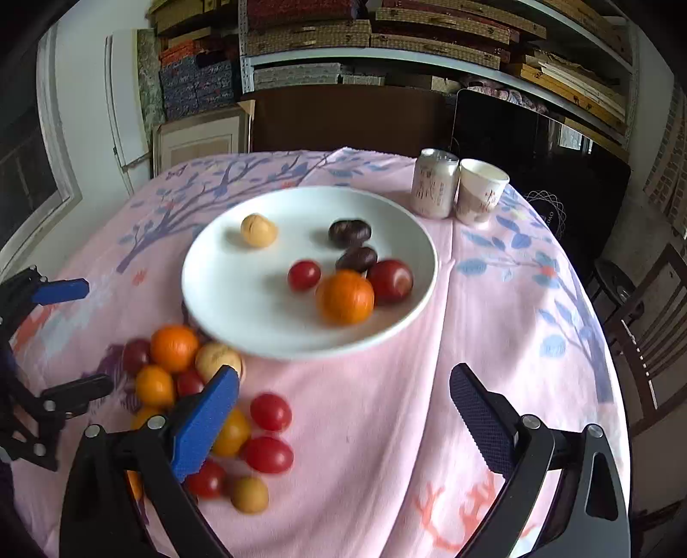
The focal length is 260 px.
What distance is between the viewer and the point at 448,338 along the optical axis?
22.0 centimetres

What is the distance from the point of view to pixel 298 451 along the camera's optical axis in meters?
0.159

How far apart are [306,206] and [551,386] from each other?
1.151 feet

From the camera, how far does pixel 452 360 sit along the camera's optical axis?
20.4 centimetres

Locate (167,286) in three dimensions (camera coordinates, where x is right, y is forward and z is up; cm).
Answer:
(-20.7, 25.8, 0.7)

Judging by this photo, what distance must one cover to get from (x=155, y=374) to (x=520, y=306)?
1.120 ft

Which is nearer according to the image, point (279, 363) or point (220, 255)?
point (279, 363)

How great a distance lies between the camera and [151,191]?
17.81 inches

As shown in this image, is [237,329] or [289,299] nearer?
[237,329]

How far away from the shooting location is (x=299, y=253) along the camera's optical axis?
0.291 m

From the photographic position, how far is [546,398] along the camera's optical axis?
0.166 meters

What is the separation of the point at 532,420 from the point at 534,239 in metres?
0.355

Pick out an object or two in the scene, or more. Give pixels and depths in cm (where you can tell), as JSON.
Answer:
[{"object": "white plate", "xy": [241, 309], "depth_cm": 23.2}, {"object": "pink patterned cloth", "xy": [494, 301], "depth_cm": 24.5}, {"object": "wooden chair", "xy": [653, 326]}, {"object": "can", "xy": [434, 183], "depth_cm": 31.7}, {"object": "orange", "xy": [346, 296], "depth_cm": 19.6}, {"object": "paper cup", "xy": [481, 191], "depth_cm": 29.8}]

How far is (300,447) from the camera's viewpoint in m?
0.161

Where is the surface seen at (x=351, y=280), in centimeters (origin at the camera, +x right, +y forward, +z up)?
(0.5, 20.2, 0.9)

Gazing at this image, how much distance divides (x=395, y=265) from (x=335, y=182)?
0.271 m

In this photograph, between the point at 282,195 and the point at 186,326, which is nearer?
the point at 186,326

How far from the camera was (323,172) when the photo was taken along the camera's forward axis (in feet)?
1.483
